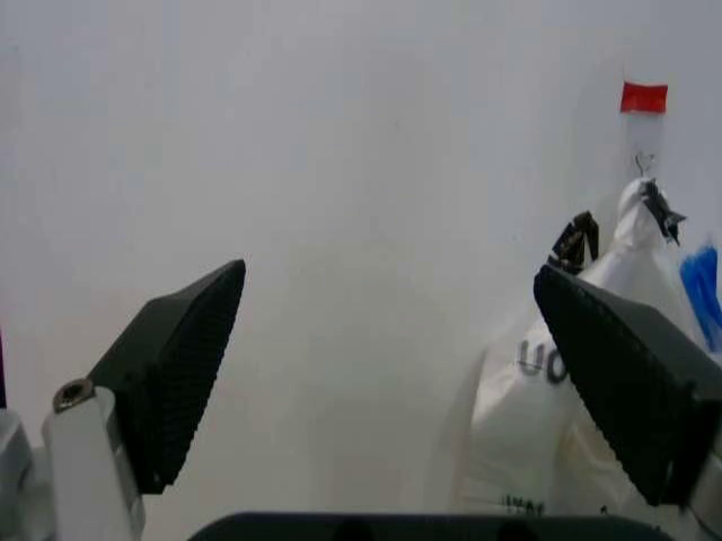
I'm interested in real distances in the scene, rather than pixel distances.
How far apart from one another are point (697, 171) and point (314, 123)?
1.487ft

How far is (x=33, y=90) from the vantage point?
426mm

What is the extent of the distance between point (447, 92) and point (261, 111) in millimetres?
217

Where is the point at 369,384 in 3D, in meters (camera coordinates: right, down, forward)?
(0.014, 0.107, 0.482)

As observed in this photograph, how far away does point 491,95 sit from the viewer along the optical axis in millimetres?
420

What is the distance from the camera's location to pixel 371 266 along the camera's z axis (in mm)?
457

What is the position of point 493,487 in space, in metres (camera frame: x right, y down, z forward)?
(0.165, 0.193, 0.446)

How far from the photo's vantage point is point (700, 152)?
425mm

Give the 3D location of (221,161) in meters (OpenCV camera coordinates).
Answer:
(-0.164, -0.103, 0.438)

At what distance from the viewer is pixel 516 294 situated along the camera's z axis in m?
0.46

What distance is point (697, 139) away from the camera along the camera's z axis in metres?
0.42

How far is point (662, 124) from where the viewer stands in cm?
42.0

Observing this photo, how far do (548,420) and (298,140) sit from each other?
0.39 meters

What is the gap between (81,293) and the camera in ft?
1.54

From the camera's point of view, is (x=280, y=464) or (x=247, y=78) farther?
(x=280, y=464)

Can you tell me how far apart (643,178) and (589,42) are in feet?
0.45

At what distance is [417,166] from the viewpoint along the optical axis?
17.14 inches

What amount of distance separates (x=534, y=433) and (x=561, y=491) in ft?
0.24

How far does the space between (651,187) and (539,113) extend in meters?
0.14
